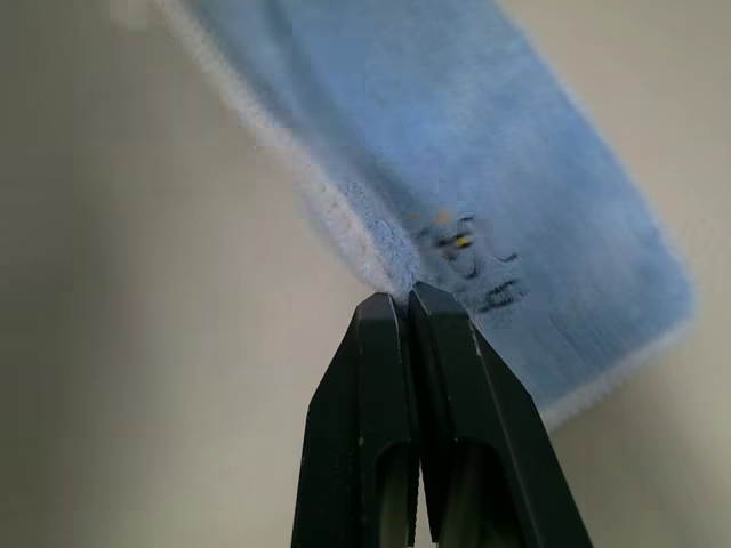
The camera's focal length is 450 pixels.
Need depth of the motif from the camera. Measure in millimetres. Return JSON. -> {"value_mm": 178}
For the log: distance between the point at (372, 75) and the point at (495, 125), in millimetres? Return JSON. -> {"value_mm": 59}
